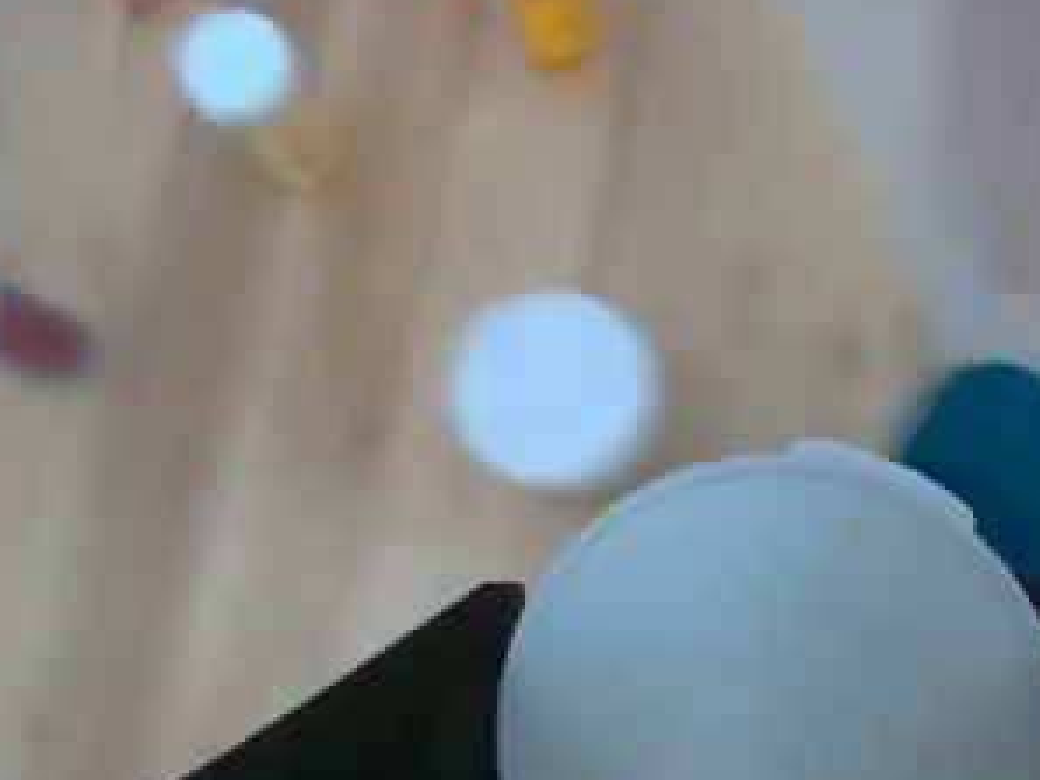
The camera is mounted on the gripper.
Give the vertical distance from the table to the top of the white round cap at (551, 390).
6.8cm
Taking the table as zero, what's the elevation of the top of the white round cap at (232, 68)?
6.2cm
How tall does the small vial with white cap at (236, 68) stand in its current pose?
6.2cm
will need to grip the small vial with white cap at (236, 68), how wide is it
2.2cm
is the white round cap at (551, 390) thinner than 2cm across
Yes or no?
No
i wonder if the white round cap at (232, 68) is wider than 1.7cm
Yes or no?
Yes
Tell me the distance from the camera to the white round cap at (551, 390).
25.1cm
